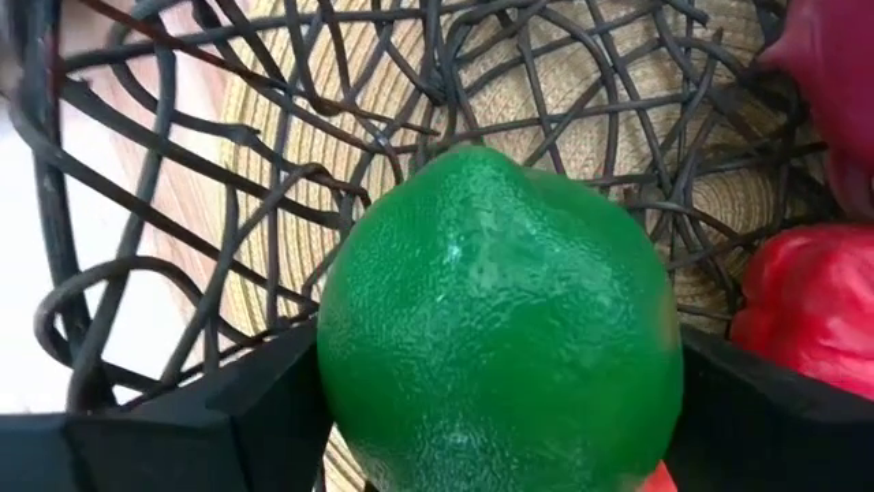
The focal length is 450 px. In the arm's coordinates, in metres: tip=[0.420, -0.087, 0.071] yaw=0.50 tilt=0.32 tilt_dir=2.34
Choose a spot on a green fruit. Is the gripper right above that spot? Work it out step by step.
Green fruit: at (499, 321)
Spot straight below the gripper: (481, 323)
Error right in the image ~ 0.003 m
Error up in the image ~ 0.009 m
Image right, in the arm's axes = (cos(yaw), sin(yaw)) = (cos(0.50), sin(0.50)) = (0.878, 0.479)
Image up, in the arm's axes = (-sin(yaw), cos(yaw)) = (-0.479, 0.878)
Move = error right * image right + error up * image up = 0.003 * (0.878, 0.479) + 0.009 * (-0.479, 0.878) = (-0.002, 0.009) m
New position = tip + move = (0.420, -0.087) + (-0.002, 0.009) = (0.418, -0.078) m
Distance to move = sqrt((-0.002)**2 + 0.009**2) = 0.009 m
Lined up (within 0.02 m)? 0.009 < 0.02, so yes
